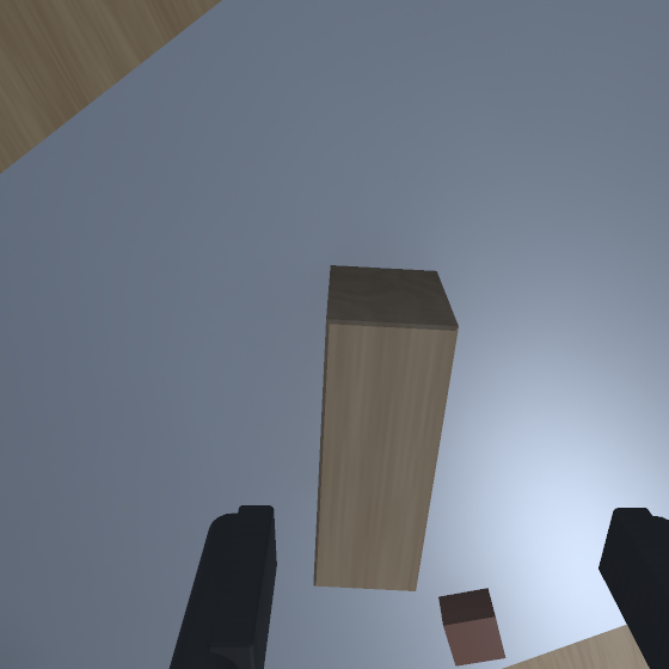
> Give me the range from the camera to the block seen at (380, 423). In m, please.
Roughly 0.146 metres.
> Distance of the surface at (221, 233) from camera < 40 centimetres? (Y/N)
Y.
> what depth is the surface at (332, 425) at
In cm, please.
Roughly 14.6 centimetres.
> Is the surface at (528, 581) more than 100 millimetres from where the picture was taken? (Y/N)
Y.
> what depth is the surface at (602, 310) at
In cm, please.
Roughly 17.3 centimetres.
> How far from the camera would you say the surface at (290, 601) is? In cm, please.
Roughly 23.2 centimetres.
